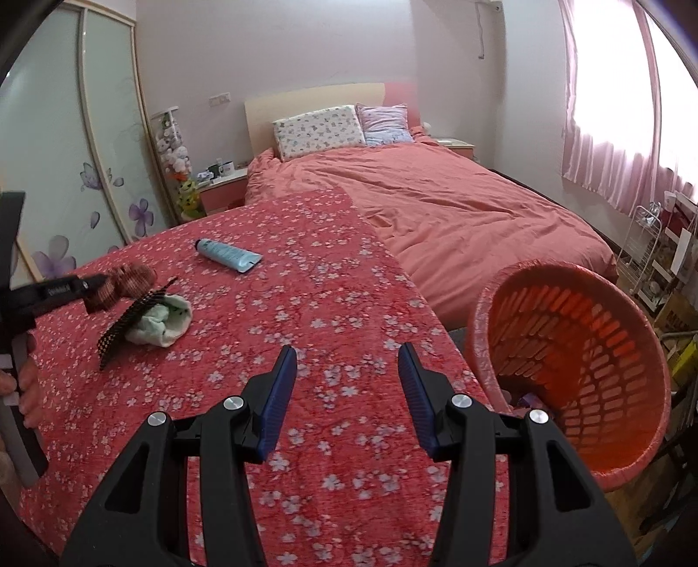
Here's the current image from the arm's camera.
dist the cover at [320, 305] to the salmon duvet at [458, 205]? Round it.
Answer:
92 cm
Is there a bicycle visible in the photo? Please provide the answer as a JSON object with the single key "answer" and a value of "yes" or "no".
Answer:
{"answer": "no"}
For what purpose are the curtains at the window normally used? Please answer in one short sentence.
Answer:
Curtains are normally used to block light and provide privacy.
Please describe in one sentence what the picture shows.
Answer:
The picture shows a bedroom in which black gripper jaws extend over a red floral-patterned surface holding a few small items, with an orange basket to the right and a bed with salmon-coloured bedding in the background.
